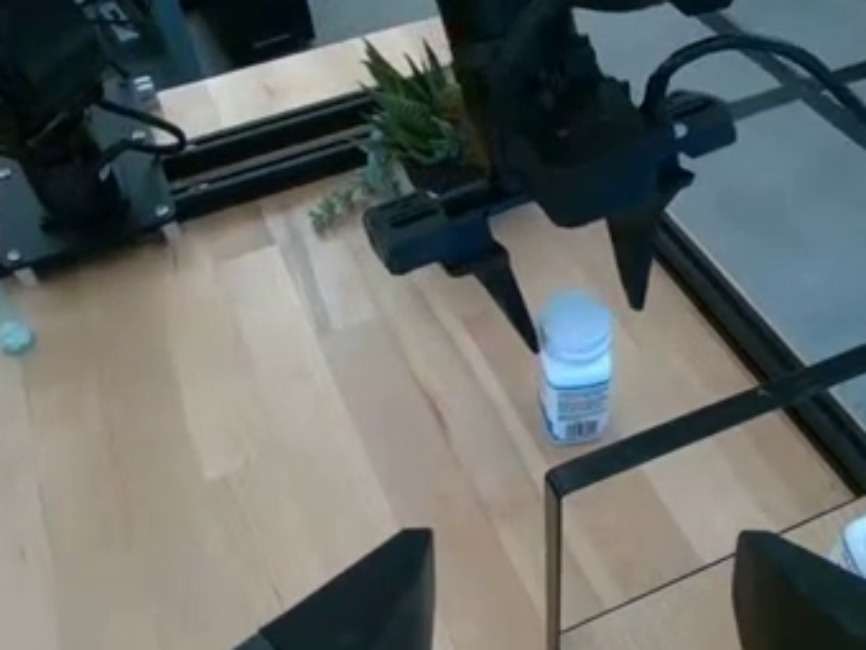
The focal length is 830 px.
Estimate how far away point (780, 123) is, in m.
2.114
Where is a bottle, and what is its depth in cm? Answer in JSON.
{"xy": [576, 325], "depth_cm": 44.2}
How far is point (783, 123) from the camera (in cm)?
211.4
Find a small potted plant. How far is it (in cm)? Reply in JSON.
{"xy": [418, 146], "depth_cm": 56.4}
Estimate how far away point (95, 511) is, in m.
0.485
